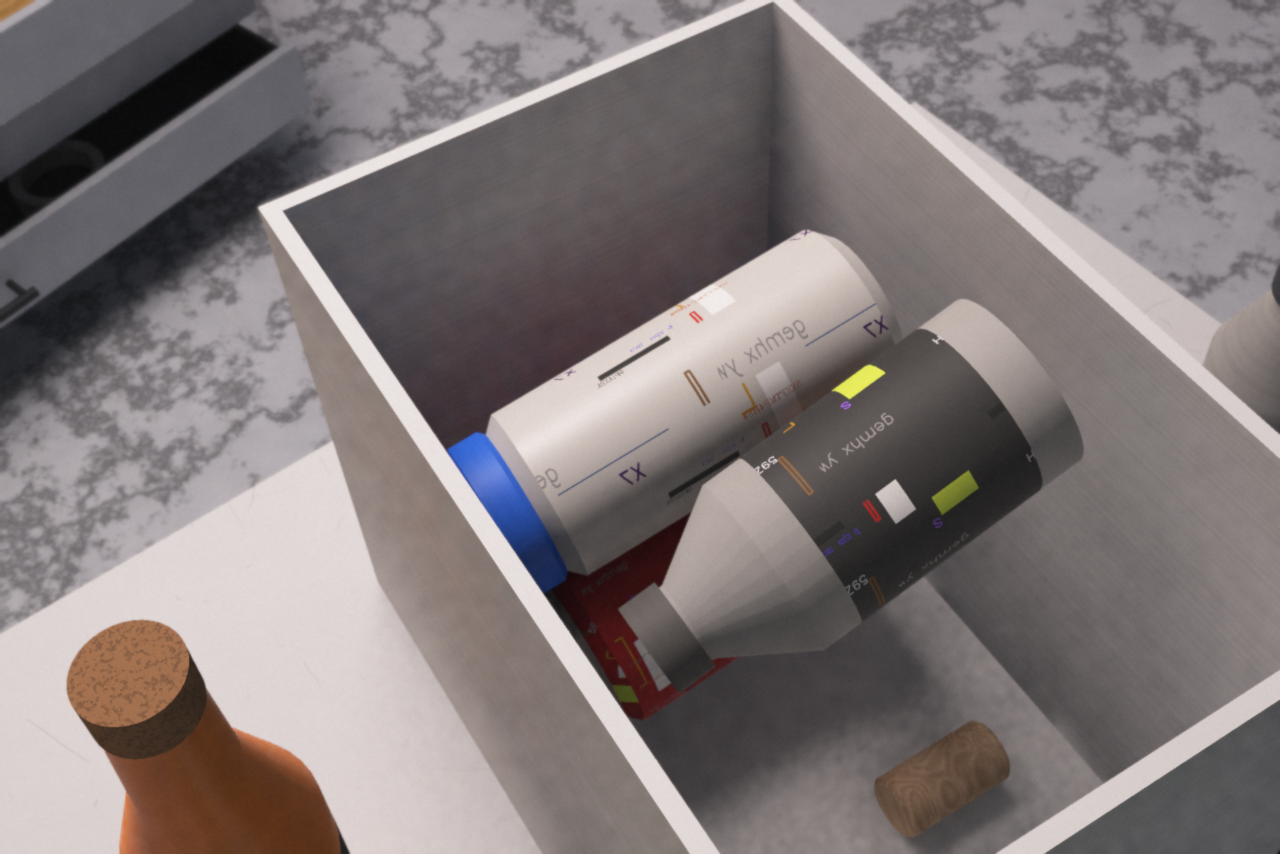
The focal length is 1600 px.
What distance separates the spot at <859, 419> from the camera in mm? Number only.
445
Tell me how far into the scene the bottle at <859, 497> sits, measured from the camera. Give it in mm. Number only.
437
I need to know which is nearer the camera, the cylinder at <942, 778> or the jar at <673, 406>.
jar
In this picture, how far from the camera is the spot at <1242, 298> in mm? Number only.
1663
Okay, how far behind the spot at <995, 210> does the spot at <120, 179> sit in mm? Number only.
1082
Looking from the camera, how much further away is the spot at <1198, 349> than the spot at <322, 721> in mm? Number only.
100
If you stretched a string from the bottle at <859, 497> straight to the jar at <673, 406>, how long would it be in mm? Number only.
87
need distance the spot at <1242, 298> to the cylinder at <942, 778>
Give it in mm. Number only.
1224
